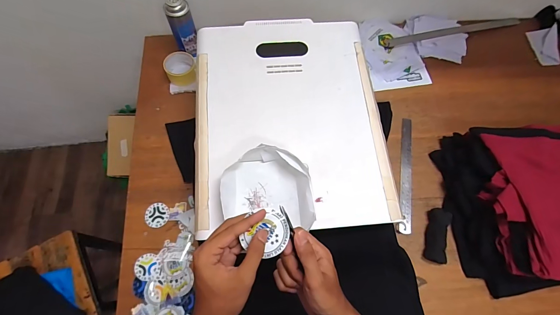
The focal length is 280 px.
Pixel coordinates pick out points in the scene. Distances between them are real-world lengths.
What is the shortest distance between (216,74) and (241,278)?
1.528 feet

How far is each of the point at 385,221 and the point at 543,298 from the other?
0.481m

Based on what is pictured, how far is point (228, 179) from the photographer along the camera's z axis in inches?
21.87

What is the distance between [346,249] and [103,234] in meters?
1.316

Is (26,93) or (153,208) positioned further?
(26,93)

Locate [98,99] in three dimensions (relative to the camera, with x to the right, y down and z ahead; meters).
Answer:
(-1.127, -0.356, 1.760)

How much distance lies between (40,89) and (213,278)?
1.839m

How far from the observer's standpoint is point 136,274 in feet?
2.099

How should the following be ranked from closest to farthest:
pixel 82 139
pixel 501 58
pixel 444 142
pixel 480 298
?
pixel 480 298 < pixel 444 142 < pixel 501 58 < pixel 82 139

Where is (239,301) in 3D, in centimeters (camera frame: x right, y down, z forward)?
(-4.8, 17.0, 33.6)

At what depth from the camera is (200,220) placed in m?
0.541

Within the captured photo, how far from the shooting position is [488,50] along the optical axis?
922 mm

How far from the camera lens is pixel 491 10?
1.015 metres

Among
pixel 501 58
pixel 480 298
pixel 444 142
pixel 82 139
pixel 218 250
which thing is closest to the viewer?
pixel 218 250

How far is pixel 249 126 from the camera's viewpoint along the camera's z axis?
61.2cm

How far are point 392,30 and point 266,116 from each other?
594 mm

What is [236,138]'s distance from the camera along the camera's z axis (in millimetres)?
599

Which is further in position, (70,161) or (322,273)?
(70,161)

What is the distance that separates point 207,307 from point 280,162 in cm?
30.5

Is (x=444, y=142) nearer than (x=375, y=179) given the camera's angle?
No

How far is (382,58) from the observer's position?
880 millimetres

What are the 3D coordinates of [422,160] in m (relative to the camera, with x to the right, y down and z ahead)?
(0.391, 0.009, 0.782)

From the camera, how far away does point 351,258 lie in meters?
0.648
